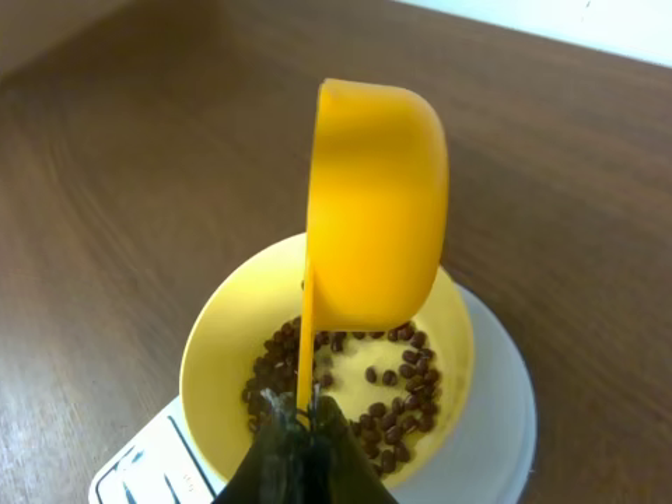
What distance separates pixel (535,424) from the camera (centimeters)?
22.5 centimeters
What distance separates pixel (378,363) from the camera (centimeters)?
21.6 centimeters
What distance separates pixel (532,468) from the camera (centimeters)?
21.4 centimeters
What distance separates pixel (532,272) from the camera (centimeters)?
27.5 centimeters
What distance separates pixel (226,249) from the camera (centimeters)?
34.6 centimeters
